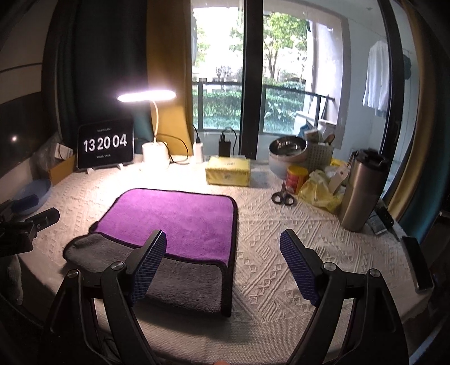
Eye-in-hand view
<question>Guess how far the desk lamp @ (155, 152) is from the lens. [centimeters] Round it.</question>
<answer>~56 centimeters</answer>
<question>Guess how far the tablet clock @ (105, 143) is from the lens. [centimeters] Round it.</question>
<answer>~53 centimeters</answer>
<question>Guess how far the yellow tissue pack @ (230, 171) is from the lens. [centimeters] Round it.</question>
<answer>~45 centimeters</answer>
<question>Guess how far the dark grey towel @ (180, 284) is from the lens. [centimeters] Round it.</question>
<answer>~20 centimeters</answer>
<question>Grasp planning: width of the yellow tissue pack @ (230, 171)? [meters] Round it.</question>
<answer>~0.12 meters</answer>
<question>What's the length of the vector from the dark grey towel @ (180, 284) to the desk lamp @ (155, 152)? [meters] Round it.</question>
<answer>~0.46 meters</answer>
